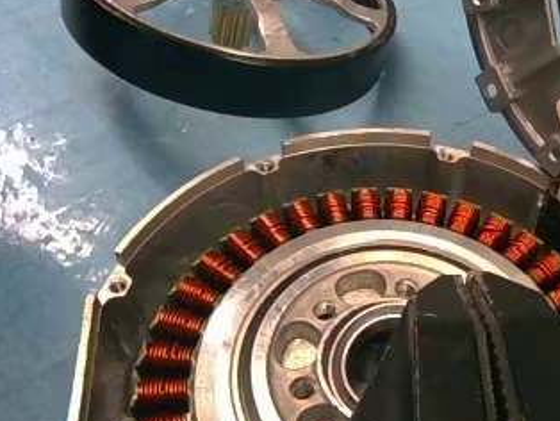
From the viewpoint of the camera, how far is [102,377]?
4.42 inches

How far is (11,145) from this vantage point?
192mm

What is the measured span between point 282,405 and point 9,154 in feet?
0.376

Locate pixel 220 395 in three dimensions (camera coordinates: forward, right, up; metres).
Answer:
(0.112, -0.009, -0.029)

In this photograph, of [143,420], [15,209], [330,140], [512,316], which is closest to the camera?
[512,316]

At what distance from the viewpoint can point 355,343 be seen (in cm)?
11.7

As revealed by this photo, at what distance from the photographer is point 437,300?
0.086 metres

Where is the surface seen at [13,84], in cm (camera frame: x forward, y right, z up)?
(20.8, -7.3, 3.5)

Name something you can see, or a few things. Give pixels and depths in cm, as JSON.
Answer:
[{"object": "spoked rotor", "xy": [339, 31], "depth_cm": 21.0}, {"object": "motor housing", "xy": [179, 325], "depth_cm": 12.2}]

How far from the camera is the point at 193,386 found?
114 millimetres

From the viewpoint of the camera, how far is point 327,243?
130mm

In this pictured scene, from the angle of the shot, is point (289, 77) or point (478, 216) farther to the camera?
point (289, 77)

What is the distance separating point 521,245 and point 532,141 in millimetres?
20

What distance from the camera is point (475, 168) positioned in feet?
0.444

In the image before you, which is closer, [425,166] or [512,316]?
[512,316]

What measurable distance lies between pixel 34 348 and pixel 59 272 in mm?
19

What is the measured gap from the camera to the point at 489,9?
0.126 metres
